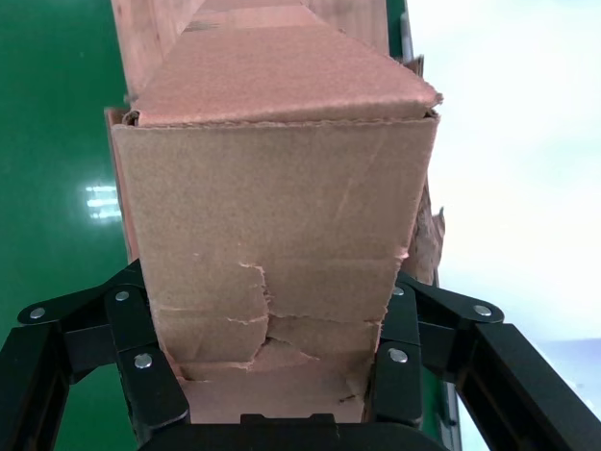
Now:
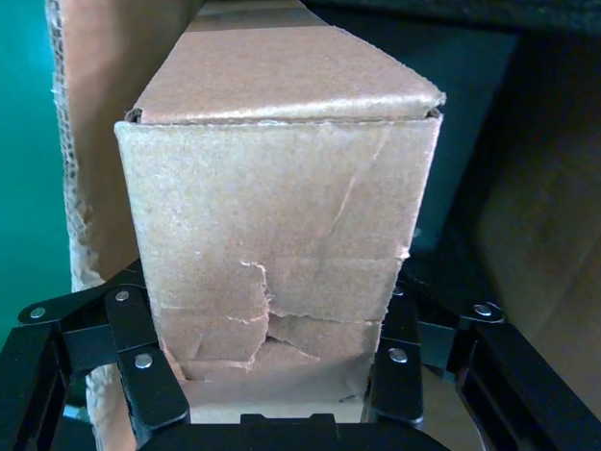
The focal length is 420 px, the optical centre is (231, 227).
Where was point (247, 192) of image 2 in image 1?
moved
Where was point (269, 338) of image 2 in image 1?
moved
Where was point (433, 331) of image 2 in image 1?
on the gripper
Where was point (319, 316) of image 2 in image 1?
moved
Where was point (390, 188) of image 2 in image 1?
moved
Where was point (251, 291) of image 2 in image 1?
moved
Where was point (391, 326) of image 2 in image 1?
on the gripper
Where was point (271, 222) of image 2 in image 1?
moved
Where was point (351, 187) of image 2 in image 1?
moved
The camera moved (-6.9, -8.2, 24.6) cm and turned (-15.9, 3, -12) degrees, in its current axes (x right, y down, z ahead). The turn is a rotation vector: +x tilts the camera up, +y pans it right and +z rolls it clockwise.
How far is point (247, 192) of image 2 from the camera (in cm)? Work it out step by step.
In image 1: it moved, so can't triangulate
Depth by eye ~ 7.8 cm
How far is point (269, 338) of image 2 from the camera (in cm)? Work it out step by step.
In image 1: it moved, so can't triangulate
Depth by eye ~ 9.9 cm
